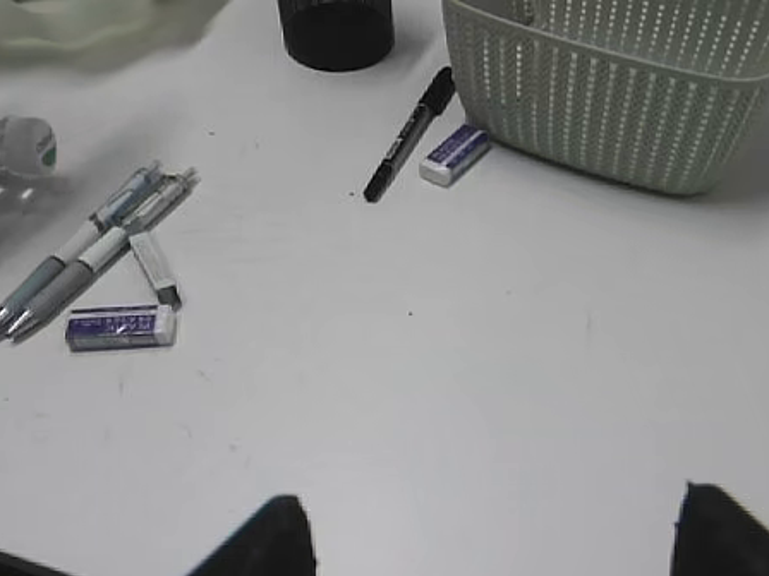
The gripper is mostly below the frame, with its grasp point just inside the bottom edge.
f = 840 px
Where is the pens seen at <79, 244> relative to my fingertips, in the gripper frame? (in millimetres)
Go 223mm to the left, 52mm down and 360mm forward.
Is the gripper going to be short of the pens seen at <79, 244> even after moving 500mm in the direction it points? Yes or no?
no
